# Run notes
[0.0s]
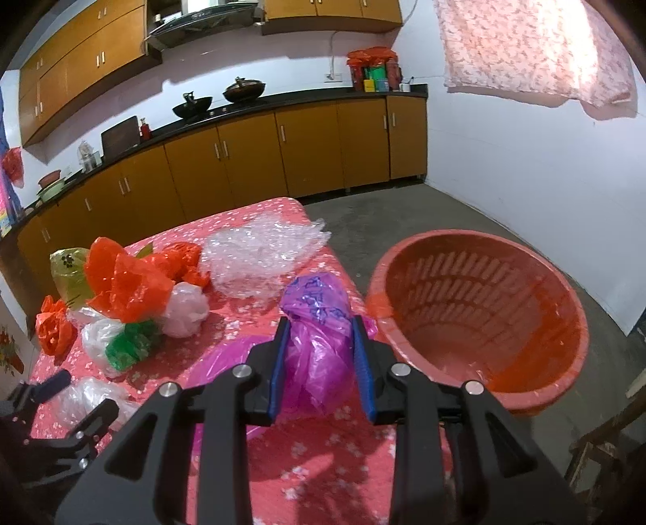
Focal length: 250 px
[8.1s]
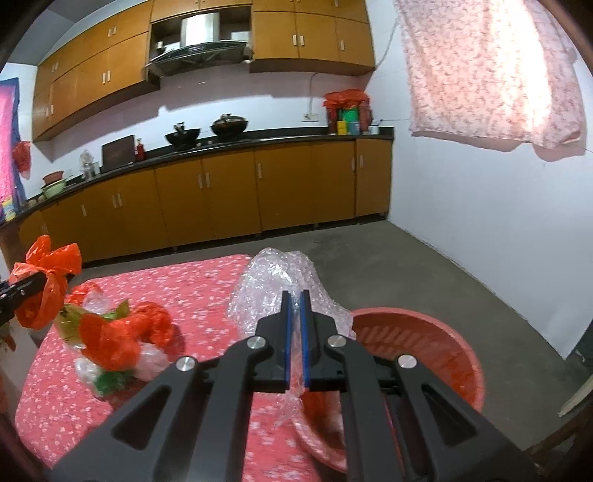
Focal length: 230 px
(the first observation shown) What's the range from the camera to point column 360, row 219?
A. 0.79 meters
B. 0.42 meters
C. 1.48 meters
C. 1.48 meters
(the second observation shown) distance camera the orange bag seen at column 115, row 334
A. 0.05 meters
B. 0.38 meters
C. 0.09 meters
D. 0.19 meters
D. 0.19 meters
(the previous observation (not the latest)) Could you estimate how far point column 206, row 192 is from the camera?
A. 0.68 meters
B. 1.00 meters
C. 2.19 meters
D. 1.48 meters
D. 1.48 meters
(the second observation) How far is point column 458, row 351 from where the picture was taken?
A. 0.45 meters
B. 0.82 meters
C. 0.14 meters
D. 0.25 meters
D. 0.25 meters
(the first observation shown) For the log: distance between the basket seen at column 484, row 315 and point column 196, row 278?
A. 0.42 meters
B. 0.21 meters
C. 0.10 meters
A. 0.42 meters
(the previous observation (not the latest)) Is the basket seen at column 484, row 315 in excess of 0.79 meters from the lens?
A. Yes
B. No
B. No
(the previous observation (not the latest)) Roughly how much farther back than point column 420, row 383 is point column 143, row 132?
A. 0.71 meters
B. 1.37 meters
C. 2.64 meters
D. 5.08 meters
B. 1.37 meters
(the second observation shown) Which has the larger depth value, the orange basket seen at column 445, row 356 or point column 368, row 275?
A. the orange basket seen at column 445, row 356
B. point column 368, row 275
B. point column 368, row 275
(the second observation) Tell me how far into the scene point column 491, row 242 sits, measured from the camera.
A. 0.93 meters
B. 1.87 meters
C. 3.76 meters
A. 0.93 meters
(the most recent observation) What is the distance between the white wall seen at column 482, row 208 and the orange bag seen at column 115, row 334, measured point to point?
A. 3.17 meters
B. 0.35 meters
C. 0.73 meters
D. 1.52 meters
D. 1.52 meters
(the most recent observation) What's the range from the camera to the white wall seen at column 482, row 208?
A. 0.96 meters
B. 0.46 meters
A. 0.96 meters
